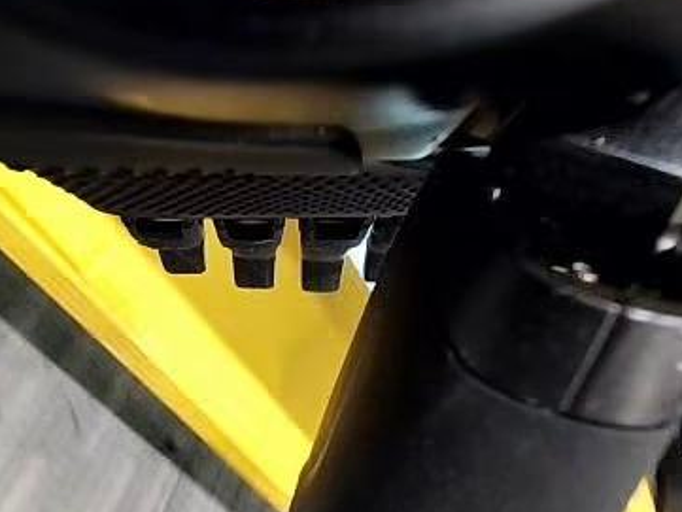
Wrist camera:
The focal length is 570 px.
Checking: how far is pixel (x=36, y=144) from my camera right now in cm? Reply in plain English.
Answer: The distance from the camera to pixel (x=36, y=144) comes out to 6.5 centimetres.
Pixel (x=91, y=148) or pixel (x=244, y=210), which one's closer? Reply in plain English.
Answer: The nearer to the camera, of pixel (x=244, y=210) and pixel (x=91, y=148), is pixel (x=91, y=148).
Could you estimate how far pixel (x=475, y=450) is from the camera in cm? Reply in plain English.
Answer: Pixel (x=475, y=450) has a depth from the camera of 6.4 centimetres.
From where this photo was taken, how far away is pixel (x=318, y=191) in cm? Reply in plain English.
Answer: Pixel (x=318, y=191) has a depth from the camera of 8.3 centimetres.
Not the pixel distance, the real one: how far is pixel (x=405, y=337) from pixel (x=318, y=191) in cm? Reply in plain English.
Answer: The segment joining pixel (x=405, y=337) and pixel (x=318, y=191) has a length of 2.7 centimetres.
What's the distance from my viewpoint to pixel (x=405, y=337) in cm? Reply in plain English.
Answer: Pixel (x=405, y=337) is at a depth of 6.7 centimetres.
